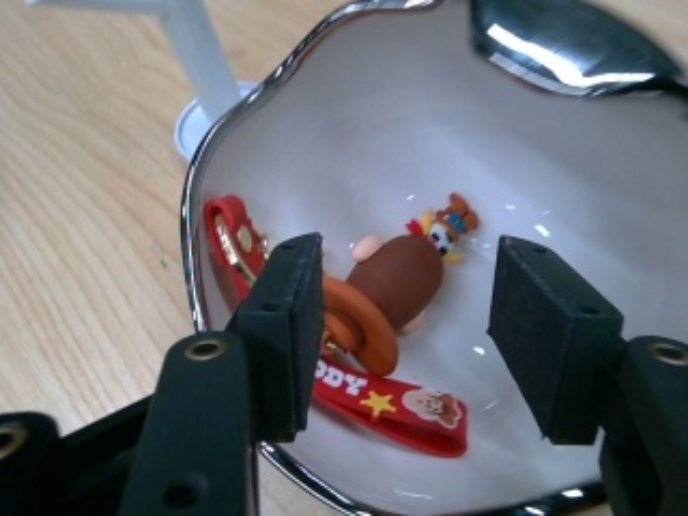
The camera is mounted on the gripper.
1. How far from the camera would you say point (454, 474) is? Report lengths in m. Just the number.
0.133
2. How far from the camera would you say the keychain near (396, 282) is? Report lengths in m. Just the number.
0.144
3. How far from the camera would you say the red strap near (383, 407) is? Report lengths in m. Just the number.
0.133
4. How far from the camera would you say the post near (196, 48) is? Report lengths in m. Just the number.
0.193
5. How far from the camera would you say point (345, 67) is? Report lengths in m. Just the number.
0.135
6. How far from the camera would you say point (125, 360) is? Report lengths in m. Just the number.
0.199
